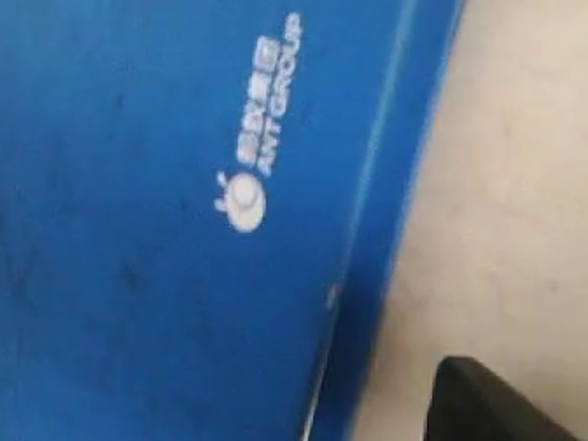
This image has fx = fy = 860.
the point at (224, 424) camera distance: 15.5 cm
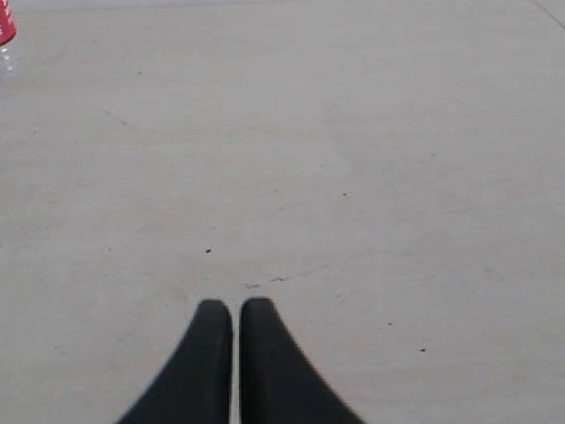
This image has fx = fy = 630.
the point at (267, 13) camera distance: 61.6 cm
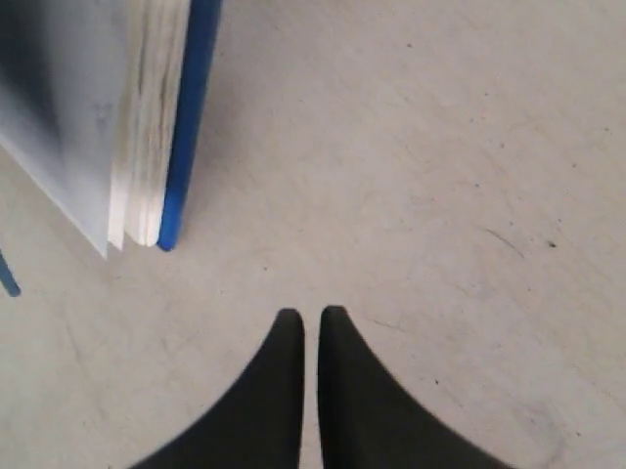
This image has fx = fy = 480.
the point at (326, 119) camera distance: 15.3 cm
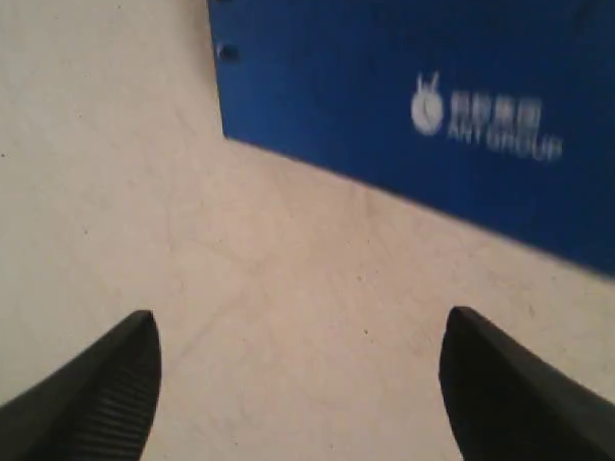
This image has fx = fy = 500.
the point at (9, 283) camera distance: 23.4 cm
